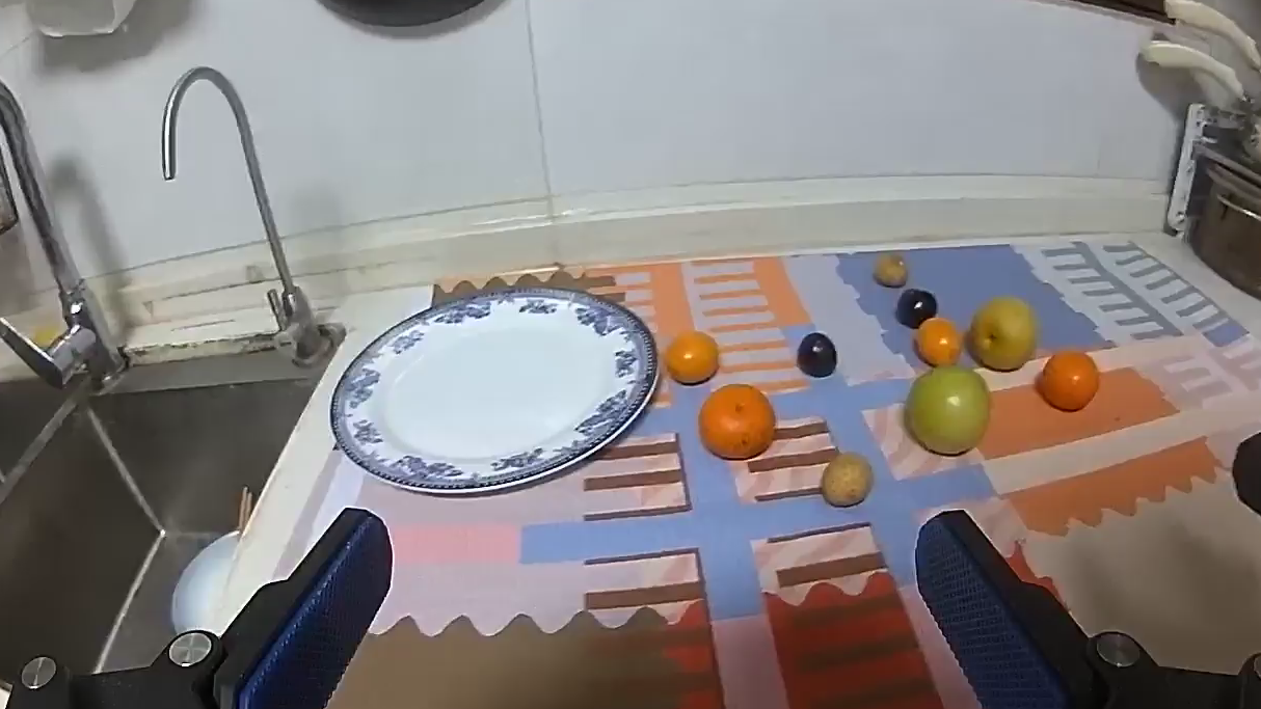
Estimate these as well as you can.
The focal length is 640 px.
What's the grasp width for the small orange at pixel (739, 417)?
1.6 inches.
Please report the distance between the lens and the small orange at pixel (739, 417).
13.0 inches.
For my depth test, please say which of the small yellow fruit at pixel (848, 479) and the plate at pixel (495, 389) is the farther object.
The plate.
